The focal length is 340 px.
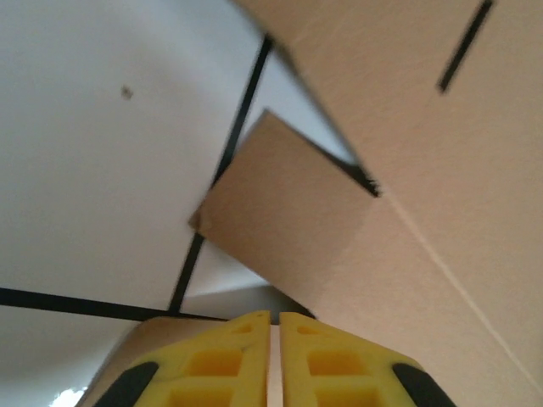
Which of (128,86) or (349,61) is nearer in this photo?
(128,86)

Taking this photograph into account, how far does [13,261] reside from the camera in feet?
0.255

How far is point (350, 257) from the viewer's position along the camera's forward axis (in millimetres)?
132

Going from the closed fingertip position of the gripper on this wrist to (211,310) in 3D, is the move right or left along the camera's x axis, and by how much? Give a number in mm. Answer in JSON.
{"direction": "left", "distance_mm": 20}

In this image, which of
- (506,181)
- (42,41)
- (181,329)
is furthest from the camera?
(506,181)

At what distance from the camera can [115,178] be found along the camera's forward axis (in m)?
0.088

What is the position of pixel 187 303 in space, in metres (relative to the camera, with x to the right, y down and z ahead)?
(-0.025, 0.030, 0.102)

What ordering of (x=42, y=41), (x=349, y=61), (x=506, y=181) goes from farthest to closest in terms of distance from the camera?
(x=506, y=181)
(x=349, y=61)
(x=42, y=41)

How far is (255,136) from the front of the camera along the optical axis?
10.8 cm

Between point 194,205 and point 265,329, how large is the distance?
0.042 meters

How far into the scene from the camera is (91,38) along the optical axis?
81 millimetres

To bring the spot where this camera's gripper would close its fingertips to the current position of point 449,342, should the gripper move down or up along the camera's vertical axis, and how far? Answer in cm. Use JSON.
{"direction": "down", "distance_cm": 3.5}

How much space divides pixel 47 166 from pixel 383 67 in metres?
0.117

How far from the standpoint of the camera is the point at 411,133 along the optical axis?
0.455ft

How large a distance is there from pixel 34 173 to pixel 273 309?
8.4 cm

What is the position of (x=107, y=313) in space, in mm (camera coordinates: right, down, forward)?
(-44, 29, 90)

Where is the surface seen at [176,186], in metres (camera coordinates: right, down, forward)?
(-0.027, -0.006, 0.097)

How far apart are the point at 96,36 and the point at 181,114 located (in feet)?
0.089

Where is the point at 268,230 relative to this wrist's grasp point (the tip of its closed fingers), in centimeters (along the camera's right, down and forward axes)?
(-0.2, -2.6, 2.0)

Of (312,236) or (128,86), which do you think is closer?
(128,86)

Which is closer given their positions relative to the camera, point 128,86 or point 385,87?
point 128,86

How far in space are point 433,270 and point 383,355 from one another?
0.102 m

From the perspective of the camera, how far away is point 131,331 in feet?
0.307

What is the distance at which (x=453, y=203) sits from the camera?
154 millimetres

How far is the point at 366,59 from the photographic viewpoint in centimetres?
12.5

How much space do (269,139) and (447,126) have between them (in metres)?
0.087

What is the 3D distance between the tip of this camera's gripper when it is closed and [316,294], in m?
0.036
